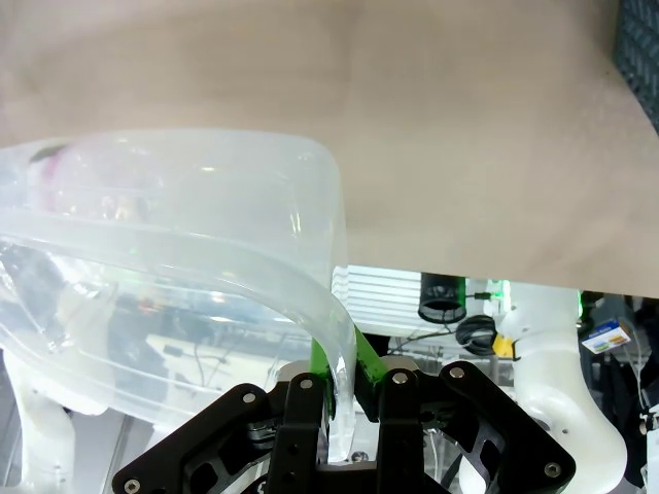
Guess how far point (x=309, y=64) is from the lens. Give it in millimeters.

About 255 mm.

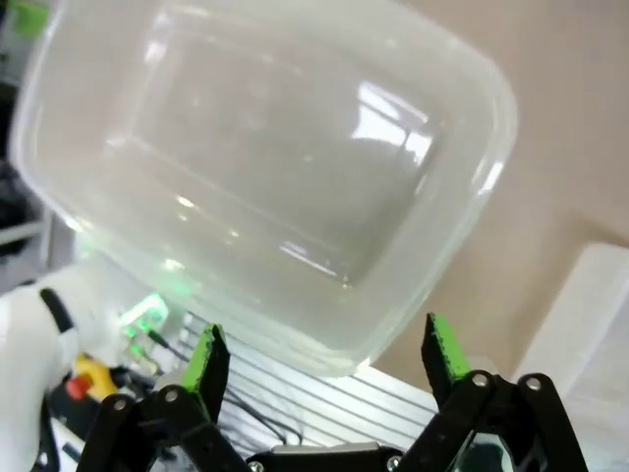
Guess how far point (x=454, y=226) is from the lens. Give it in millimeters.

About 275 mm.

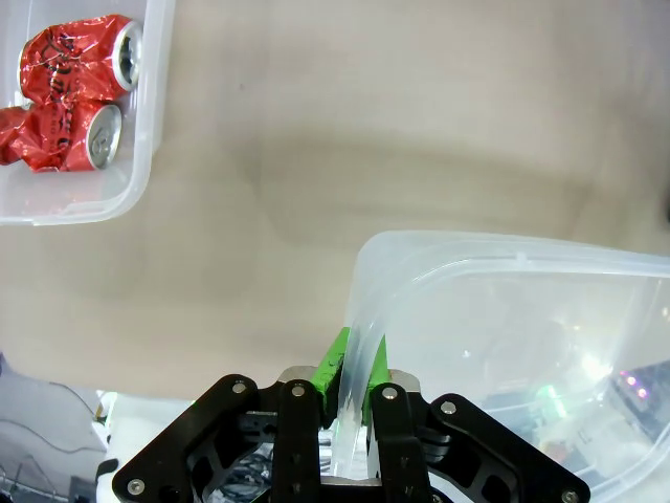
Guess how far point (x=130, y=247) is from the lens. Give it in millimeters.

About 313 mm.

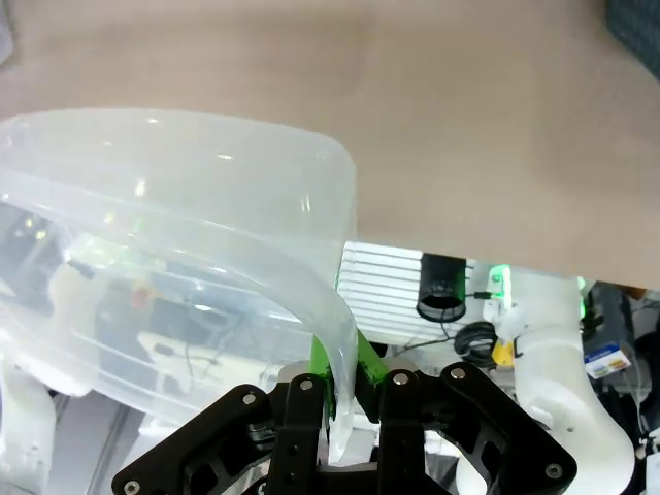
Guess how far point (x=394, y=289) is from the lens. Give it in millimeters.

About 710 mm.

